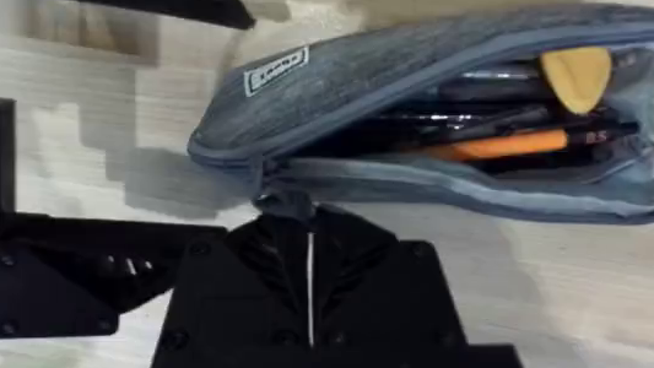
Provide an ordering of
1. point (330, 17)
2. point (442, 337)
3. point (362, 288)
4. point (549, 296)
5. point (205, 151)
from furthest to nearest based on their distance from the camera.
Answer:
point (549, 296)
point (330, 17)
point (205, 151)
point (362, 288)
point (442, 337)

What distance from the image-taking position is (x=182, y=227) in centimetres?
21.4

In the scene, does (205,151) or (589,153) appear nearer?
(205,151)

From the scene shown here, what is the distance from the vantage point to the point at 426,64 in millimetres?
170

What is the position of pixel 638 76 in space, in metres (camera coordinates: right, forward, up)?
(0.151, 0.224, 0.052)

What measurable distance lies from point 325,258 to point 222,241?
3.9cm

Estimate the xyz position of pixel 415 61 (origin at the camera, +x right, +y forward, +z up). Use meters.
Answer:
(0.034, 0.175, 0.047)

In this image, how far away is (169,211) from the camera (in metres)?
0.301

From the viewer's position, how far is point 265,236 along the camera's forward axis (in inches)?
6.83

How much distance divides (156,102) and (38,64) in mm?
78

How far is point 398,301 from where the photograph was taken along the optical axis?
0.148 m

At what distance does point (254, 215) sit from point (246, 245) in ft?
0.427

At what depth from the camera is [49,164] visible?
29.5 cm

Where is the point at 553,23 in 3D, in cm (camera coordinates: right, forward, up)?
(8.1, 16.4, 5.7)

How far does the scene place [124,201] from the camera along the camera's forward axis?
0.301m

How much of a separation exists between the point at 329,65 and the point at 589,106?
0.131m

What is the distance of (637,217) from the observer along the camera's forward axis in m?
0.211

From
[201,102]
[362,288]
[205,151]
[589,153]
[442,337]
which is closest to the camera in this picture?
[442,337]

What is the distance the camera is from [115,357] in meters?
0.344

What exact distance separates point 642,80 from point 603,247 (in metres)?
0.114

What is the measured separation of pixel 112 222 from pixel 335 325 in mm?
120

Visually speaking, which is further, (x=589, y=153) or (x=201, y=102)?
(x=201, y=102)

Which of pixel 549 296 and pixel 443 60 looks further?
pixel 549 296
